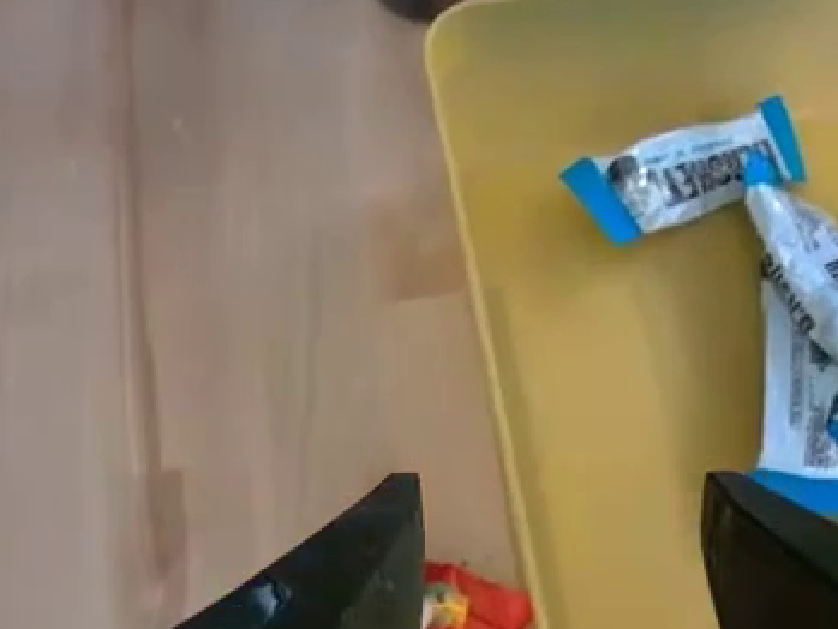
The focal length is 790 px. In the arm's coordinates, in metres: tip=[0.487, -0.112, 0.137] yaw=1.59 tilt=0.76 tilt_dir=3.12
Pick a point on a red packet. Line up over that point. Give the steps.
Red packet: pixel (479, 613)
Where the gripper would land: (527, 619)
Offset right in the picture ≈ -0.015 m
Offset up in the picture ≈ 0.001 m
Picture right, in the arm's axes = (cos(yaw), sin(yaw)) = (cos(1.59), sin(1.59)) = (-0.019, 1.000)
Picture up, in the arm's axes = (-sin(yaw), cos(yaw)) = (-1.000, -0.019)
Move = offset right * picture right + offset up * picture up = -0.015 * (-0.019, 1.000) + 0.001 * (-1.000, -0.019) = (-0.001, -0.015) m
Goal = tip + move = (0.487, -0.112) + (-0.001, -0.015) = (0.486, -0.127) m
Length of the move = sqrt((-0.001)^2 + (-0.015)^2) = 0.015 m
Lined up before moving (within 0.02 m)? 0.015 < 0.02, so yes
